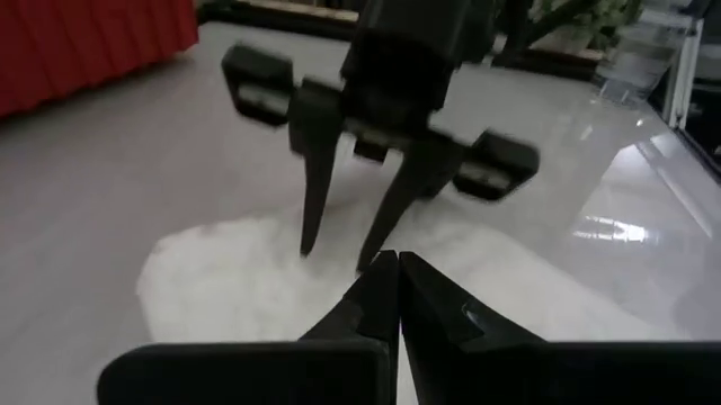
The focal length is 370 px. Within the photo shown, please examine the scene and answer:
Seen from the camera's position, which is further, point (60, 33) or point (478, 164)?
point (60, 33)

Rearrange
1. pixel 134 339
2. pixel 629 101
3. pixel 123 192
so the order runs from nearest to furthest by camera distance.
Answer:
pixel 134 339 < pixel 123 192 < pixel 629 101

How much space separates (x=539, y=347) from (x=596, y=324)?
0.267 m

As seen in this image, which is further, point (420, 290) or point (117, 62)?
point (117, 62)

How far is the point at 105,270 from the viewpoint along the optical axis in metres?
0.242

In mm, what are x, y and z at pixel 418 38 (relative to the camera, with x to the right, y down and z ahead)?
(26, -79, 171)

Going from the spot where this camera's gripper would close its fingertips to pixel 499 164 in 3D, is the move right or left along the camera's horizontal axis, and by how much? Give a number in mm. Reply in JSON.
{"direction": "right", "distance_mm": 68}

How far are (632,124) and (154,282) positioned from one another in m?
0.574

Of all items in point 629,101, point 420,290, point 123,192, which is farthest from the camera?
point 629,101

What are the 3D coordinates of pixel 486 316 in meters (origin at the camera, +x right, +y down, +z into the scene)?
(0.022, 0.020, 0.066)

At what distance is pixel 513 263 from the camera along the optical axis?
28.5 centimetres

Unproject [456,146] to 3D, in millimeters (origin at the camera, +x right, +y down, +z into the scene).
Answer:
(53, -33, 206)

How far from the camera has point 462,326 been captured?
6.3 centimetres

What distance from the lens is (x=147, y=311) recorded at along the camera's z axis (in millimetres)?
223

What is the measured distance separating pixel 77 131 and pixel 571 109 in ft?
1.932

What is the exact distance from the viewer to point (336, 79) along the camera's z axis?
0.487 meters

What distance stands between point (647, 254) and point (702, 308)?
2.10 inches

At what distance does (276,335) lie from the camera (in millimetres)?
220

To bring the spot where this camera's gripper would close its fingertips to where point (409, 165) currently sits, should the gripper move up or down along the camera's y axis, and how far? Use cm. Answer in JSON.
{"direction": "up", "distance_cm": 4.2}

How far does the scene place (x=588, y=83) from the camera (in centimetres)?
57.7

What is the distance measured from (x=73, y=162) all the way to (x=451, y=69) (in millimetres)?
329

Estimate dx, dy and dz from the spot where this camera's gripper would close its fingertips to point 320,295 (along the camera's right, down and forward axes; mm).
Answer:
(-39, 41, 135)

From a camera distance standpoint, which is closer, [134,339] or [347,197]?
[134,339]

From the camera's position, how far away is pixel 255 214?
29.8 centimetres

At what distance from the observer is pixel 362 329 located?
2.45 inches

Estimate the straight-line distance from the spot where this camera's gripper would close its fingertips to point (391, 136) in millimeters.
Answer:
119

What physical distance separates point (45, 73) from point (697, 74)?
2.809ft
